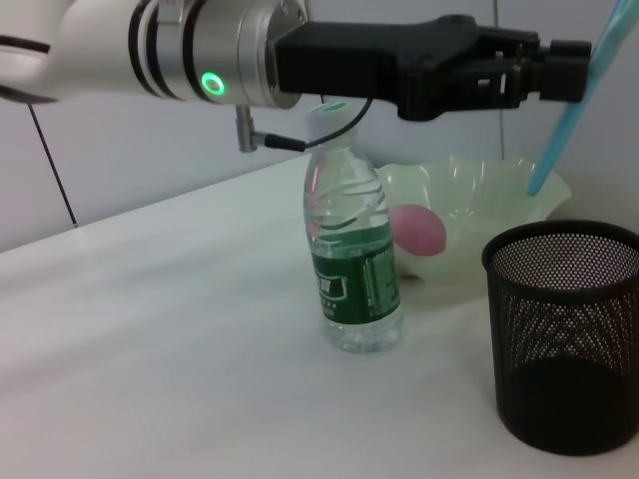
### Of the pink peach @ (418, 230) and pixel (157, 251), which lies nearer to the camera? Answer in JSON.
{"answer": "pink peach @ (418, 230)"}

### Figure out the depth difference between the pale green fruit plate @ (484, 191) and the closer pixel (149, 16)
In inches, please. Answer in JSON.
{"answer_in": 11.4}

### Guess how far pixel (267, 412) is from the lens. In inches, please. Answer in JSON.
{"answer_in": 15.9}

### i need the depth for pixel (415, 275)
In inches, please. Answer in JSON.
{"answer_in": 21.2}

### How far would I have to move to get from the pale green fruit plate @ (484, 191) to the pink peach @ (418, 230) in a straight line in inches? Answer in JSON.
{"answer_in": 5.9}

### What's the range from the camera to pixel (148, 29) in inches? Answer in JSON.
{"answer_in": 13.1}

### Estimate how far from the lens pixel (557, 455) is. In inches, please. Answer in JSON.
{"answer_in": 13.0}

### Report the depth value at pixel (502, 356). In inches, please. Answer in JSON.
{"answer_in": 13.0}

